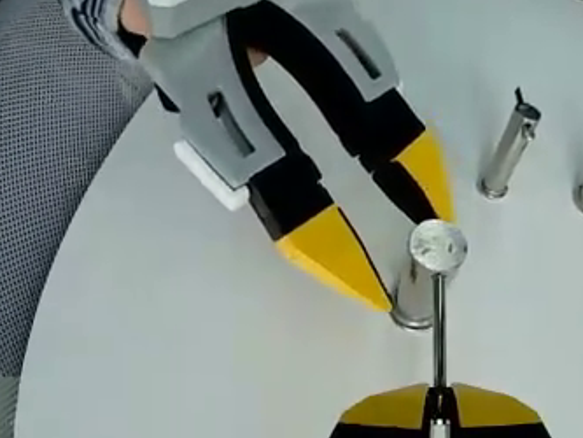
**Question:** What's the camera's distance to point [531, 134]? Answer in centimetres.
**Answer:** It's roughly 14.1 cm from the lens.

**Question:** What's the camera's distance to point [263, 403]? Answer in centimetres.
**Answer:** It's roughly 15.3 cm from the lens.

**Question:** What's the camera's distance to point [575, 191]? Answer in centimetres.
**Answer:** It's roughly 18.1 cm from the lens.

